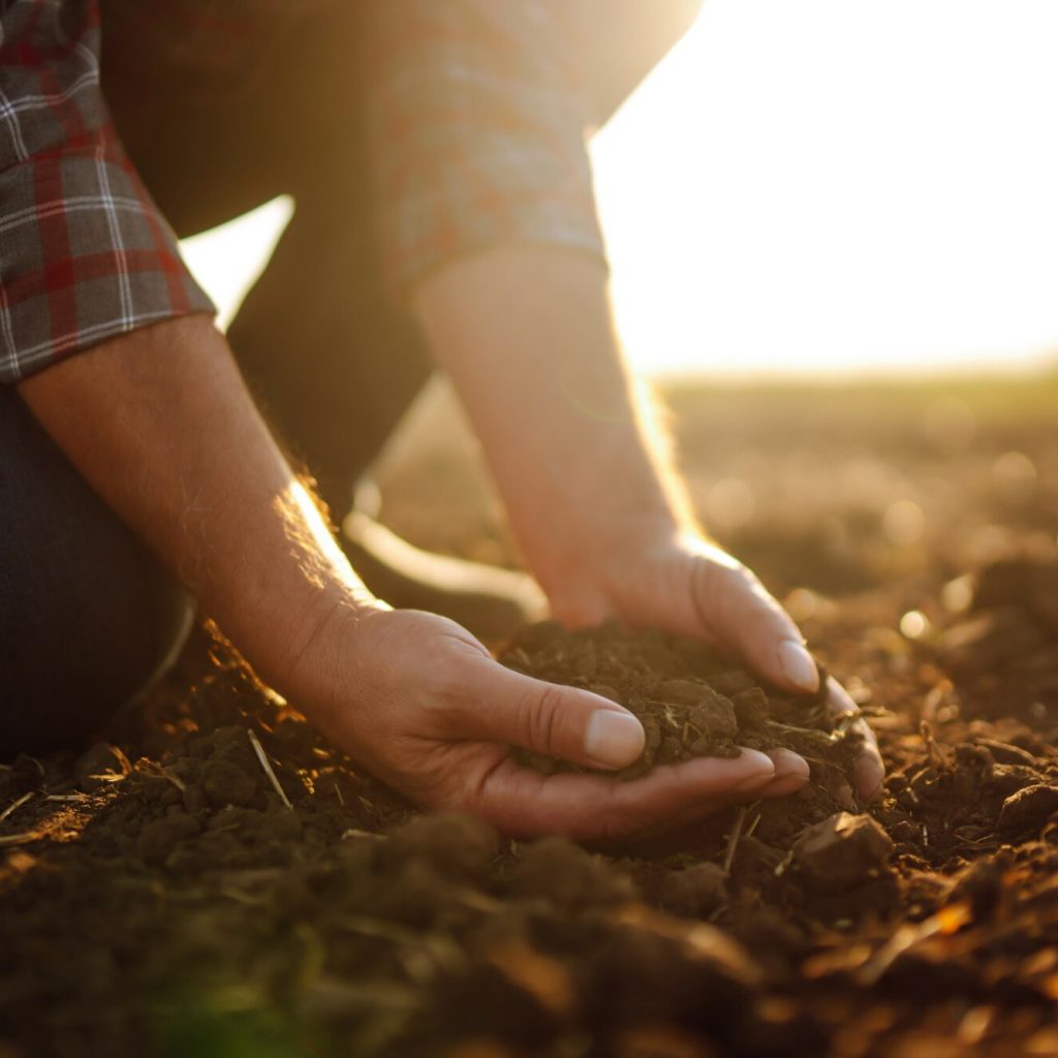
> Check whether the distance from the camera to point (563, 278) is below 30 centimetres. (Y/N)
N
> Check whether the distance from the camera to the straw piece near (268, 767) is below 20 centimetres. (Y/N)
N
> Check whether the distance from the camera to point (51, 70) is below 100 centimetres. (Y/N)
Y
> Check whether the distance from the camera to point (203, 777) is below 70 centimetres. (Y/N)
Y
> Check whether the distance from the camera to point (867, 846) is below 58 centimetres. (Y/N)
Y
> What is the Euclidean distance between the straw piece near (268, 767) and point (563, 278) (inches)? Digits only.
10.3
